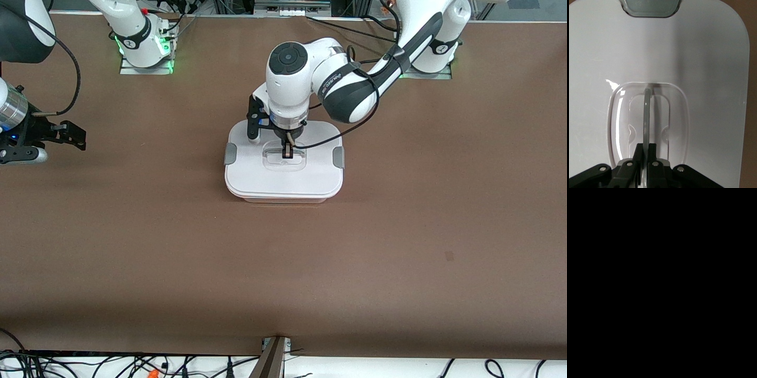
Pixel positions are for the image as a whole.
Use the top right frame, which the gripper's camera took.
**Question:** At what distance from the camera does the white lid at 588,78 appear? I need it in centimetres. Digits only.
**Answer:** 18.4

**Question:** How far from the camera would you say the spot at 622,146 is? I need it in centimetres. Digits only.
**Answer:** 19.2

**Question:** Estimate the distance from the camera to the spot at 650,71. I need it in centimetres. Digits only.
**Answer:** 18.7

**Question:** Which is closer: the spot at 657,168, the spot at 672,99?
**Answer:** spot at 657,168

**Question:** How far away does the spot at 633,28 sit from the point where this was shot? I need it in centimetres. Digits only.
**Answer:** 18.1

**Question:** What's the range from the camera to the spot at 736,167? I need it in centimetres. Digits only.
**Answer:** 20.1

